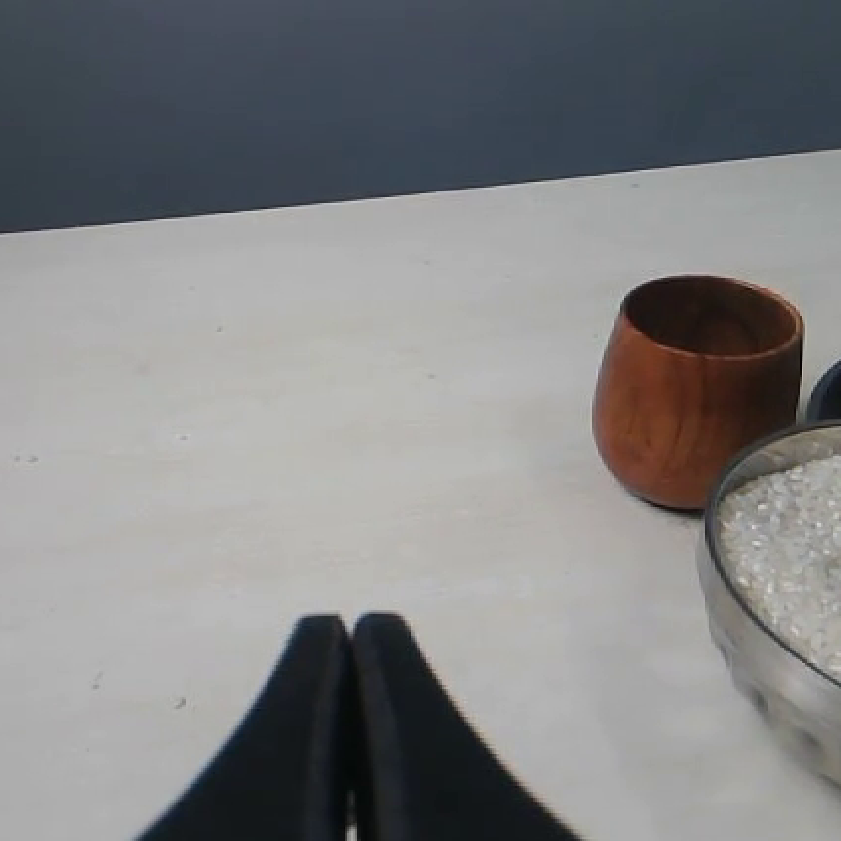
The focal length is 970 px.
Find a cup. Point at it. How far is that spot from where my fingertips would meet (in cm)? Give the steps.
Where the fingertips would meet: at (352, 689), depth ≈ 12.0 cm
Cup: at (695, 387), depth ≈ 35.3 cm
Forward = object depth - fingertip depth = 35.3 - 12.0 = 23.3 cm
Right of the fingertips ≈ 12.7 cm
Down from the fingertips ≈ -4.7 cm
Total distance = √(forward² + right² + down²) = √(23.3² + 12.7² + (-4.7)²) = 26.9 cm
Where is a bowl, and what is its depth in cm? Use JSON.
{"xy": [816, 699], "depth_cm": 25.0}
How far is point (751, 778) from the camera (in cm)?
29.7
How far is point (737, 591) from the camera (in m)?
0.273
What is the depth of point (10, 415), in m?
0.476
